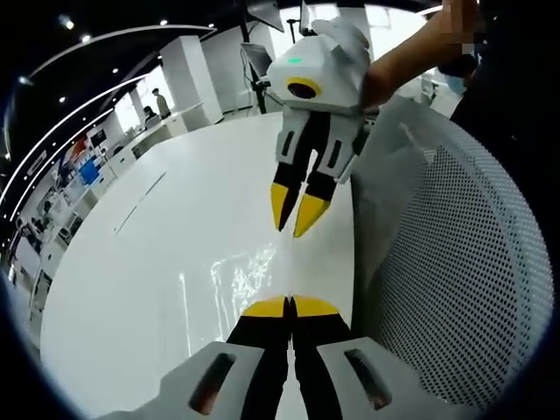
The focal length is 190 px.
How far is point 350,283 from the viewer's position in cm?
19.1

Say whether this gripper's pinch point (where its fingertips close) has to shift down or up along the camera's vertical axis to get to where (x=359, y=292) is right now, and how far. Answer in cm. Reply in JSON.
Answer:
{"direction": "down", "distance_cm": 4.7}

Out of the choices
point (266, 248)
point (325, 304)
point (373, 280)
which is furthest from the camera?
point (266, 248)

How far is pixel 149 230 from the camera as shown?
13.12 inches

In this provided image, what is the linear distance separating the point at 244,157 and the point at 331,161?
0.351 m

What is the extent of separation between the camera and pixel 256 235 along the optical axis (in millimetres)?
269

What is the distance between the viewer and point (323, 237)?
0.245 meters

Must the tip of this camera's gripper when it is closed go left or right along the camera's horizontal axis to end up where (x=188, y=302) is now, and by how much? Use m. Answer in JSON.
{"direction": "left", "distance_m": 0.129}

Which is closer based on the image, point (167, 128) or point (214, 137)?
point (214, 137)

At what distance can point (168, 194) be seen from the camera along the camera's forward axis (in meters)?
0.423

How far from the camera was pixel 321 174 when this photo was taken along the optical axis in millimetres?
165

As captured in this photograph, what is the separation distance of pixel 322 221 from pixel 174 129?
3.386 meters

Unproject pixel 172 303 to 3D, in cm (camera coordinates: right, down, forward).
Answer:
(-16.0, 13.2, 20.5)

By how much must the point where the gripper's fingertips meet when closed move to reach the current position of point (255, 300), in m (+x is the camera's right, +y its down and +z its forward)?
(-0.033, 0.055, 0.073)

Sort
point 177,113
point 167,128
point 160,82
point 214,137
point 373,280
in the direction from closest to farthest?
point 373,280, point 214,137, point 167,128, point 177,113, point 160,82

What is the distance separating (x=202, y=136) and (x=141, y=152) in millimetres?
3127

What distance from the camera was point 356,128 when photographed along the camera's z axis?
0.472 ft

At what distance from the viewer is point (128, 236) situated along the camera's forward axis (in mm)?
336

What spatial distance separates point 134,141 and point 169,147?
9.409 feet

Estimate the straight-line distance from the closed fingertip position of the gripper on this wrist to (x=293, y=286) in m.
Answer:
0.088

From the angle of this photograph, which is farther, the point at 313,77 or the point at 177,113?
the point at 177,113

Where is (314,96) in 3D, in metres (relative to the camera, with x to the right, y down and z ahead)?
(0.022, -0.087, 0.122)

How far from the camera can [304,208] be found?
0.175 m

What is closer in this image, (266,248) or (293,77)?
(293,77)

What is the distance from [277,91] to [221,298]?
236mm

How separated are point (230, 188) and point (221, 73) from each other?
5.244 metres

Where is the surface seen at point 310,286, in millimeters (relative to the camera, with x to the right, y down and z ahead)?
(28, 87, 199)
